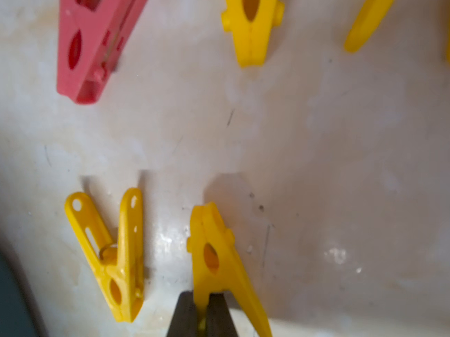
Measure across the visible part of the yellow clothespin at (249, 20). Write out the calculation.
True span: about 1.7 cm
Edges: (221, 20), (281, 20)
Span in pixels = 281 - 221 = 60 px
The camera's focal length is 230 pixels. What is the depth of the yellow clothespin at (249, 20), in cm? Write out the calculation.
Depth = focal length * true span / span in pixels = 230 * 1.7 / 60 = 6.5 cm
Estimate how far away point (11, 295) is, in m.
0.117
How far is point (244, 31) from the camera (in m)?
0.064
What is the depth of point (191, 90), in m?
0.082
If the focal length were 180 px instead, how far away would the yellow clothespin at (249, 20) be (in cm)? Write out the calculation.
Depth = focal length * true span / span in pixels = 180 * 1.7 / 60 = 5.1 cm
